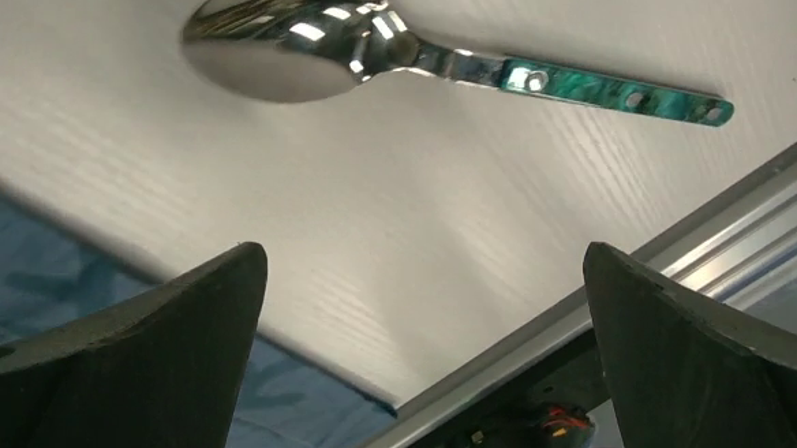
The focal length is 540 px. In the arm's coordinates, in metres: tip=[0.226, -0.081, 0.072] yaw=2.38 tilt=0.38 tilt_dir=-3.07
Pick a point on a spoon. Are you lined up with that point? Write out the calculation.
Spoon: pixel (302, 34)
Spot straight below the gripper: (383, 147)
Error right in the image ≈ -0.024 m
Error up in the image ≈ 0.049 m
Image right, in the arm's axes = (cos(yaw), sin(yaw)) = (cos(2.38), sin(2.38)) = (-0.724, 0.690)
Image up, in the arm's axes = (-sin(yaw), cos(yaw)) = (-0.690, -0.724)
Move = error right · image right + error up · image up = -0.024 · (-0.724, 0.690) + 0.049 · (-0.690, -0.724) = (-0.016, -0.052) m
Goal = tip + move = (0.226, -0.081) + (-0.016, -0.052) = (0.210, -0.133) m
Length of the move = √((-0.016)² + (-0.052)²) = 0.054 m
Lined up (within 0.02 m)? 0.054 ≥ 0.02, so no
